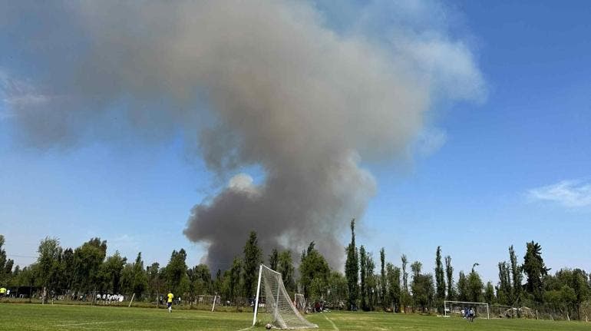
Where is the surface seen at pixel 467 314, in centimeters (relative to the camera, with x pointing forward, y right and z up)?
(5972, 2498, -2169)

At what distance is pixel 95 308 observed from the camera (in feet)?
146

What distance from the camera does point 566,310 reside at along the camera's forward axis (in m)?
76.6

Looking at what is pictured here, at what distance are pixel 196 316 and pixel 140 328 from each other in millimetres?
17076

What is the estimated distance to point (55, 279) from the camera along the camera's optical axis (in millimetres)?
78688

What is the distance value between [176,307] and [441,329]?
1852 inches

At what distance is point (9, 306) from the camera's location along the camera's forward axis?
3716cm

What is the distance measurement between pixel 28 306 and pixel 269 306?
33.4m

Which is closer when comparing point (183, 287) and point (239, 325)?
point (239, 325)

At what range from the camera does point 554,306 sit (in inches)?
3108

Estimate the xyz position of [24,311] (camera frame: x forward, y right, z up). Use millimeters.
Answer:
(28859, -19097, -10264)

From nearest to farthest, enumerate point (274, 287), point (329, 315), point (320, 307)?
point (274, 287) < point (329, 315) < point (320, 307)

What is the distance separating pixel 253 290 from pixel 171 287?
50.4 ft

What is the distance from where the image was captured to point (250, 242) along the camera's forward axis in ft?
260

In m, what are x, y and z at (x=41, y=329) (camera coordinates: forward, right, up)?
(14.12, -8.74, -5.66)

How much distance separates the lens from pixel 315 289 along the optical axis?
248 feet

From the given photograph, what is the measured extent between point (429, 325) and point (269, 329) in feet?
62.9

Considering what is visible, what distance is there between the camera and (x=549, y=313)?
257 ft

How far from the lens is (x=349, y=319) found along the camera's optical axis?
136 ft

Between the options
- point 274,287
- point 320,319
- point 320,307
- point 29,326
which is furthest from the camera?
point 320,307

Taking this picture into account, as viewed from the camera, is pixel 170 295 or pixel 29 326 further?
pixel 170 295

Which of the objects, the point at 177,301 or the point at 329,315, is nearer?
the point at 329,315

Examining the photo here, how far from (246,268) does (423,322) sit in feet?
144
